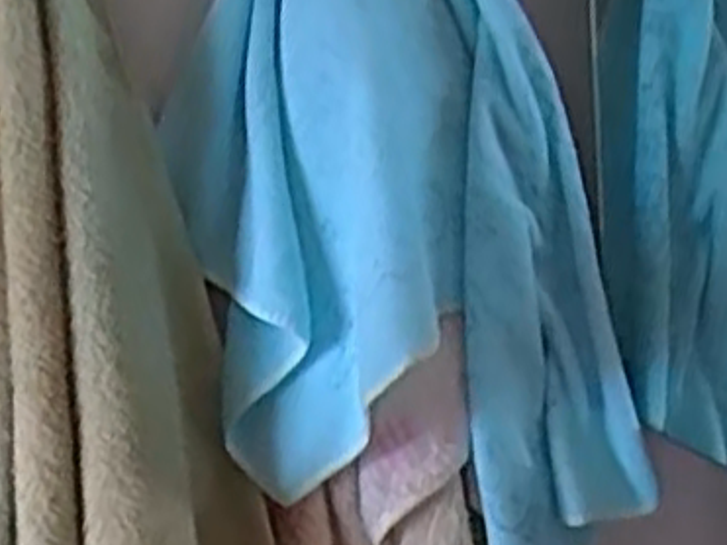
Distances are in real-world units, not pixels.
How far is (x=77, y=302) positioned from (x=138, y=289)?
31 mm

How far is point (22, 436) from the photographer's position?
53.7 cm

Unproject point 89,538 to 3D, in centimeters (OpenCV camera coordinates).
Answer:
(-11.6, 11.3, 54.3)

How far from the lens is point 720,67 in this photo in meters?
0.65

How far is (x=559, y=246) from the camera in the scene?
0.62 metres

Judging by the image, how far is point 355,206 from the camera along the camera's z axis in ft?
1.85

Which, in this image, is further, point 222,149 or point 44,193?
point 222,149

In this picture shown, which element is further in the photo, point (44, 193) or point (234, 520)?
point (234, 520)

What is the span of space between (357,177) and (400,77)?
55 millimetres

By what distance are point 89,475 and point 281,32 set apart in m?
0.22

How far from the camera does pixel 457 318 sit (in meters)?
0.60

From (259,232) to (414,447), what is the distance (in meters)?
0.12

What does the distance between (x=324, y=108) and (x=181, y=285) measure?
0.354ft

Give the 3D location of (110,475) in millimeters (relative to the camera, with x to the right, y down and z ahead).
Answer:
(-106, 85, 539)

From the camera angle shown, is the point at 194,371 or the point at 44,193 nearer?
the point at 44,193

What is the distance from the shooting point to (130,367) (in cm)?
53.7

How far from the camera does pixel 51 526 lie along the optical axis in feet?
1.77

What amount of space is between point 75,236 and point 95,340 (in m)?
0.04

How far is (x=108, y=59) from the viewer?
586mm

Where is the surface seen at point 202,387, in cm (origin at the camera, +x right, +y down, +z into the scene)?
(-7.6, 5.4, 60.6)

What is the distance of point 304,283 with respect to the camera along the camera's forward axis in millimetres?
588
